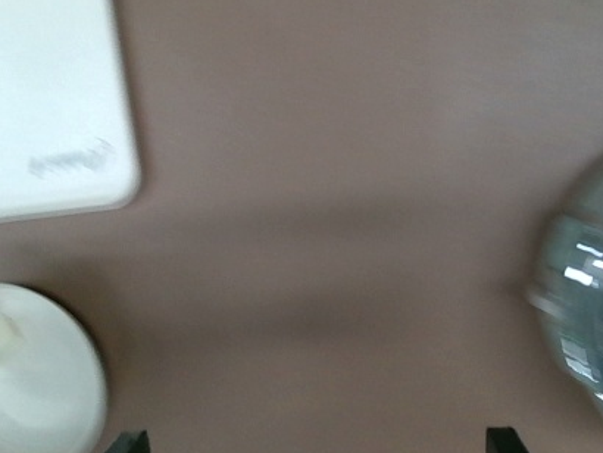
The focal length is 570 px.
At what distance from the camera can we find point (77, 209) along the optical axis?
1.854 ft

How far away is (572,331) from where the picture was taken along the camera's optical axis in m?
0.360

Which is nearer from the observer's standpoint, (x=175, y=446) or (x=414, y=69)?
(x=414, y=69)

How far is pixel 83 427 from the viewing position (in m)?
0.590

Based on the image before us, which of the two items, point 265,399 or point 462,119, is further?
point 265,399

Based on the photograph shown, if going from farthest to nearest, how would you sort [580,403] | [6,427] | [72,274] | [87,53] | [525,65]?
[6,427] > [72,274] > [87,53] > [580,403] > [525,65]

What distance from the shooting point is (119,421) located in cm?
59.7

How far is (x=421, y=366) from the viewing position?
0.502 meters

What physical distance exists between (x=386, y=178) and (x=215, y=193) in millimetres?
157

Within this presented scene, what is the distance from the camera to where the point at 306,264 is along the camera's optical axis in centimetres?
51.6

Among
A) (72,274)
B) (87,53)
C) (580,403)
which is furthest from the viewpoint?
(72,274)

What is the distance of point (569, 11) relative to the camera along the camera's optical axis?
425mm

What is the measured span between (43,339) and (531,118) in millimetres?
506

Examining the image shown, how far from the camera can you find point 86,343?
1.878 ft

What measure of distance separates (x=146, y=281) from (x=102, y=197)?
89 millimetres

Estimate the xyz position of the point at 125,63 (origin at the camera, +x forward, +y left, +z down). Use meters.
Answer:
(0.530, 0.157, -0.147)

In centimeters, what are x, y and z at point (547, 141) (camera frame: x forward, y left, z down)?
(44.4, -20.0, -6.9)

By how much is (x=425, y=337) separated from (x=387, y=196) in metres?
0.130

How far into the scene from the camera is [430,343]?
49.7cm

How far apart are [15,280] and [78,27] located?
0.851 feet

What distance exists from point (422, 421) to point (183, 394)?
235mm

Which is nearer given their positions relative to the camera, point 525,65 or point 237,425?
point 525,65

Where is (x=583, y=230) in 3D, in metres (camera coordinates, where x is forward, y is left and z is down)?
(0.367, -0.190, 0.002)
